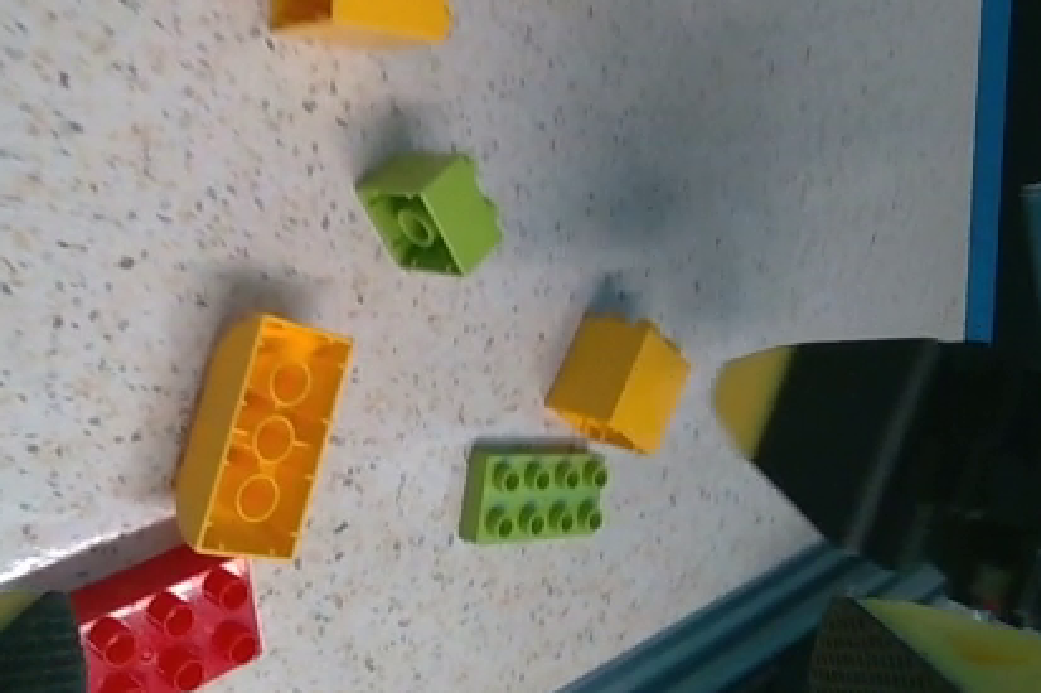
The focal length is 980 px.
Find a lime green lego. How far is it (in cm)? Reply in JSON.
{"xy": [437, 223], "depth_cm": 28.2}
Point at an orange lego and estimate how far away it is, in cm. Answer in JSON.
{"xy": [250, 462], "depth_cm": 26.3}
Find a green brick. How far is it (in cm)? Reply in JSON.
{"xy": [525, 495], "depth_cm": 35.0}
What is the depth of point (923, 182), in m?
0.557
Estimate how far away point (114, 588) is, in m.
0.252
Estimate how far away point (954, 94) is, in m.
0.572
